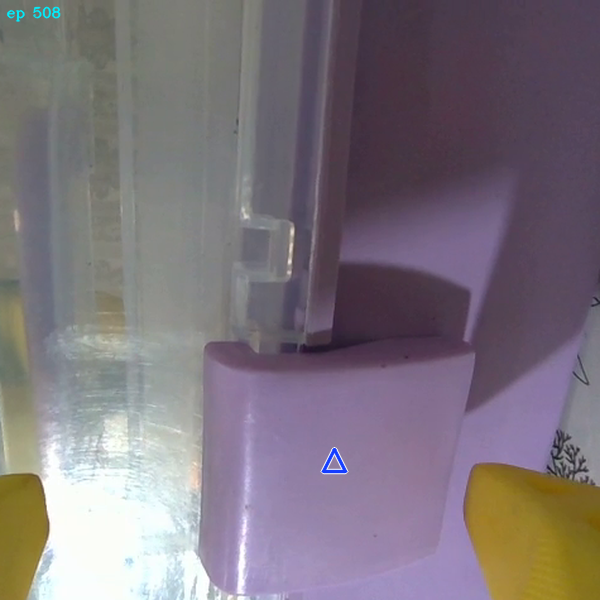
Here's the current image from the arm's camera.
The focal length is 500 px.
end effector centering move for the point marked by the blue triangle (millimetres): right by 14 and up by 9
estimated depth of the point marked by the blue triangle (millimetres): 88
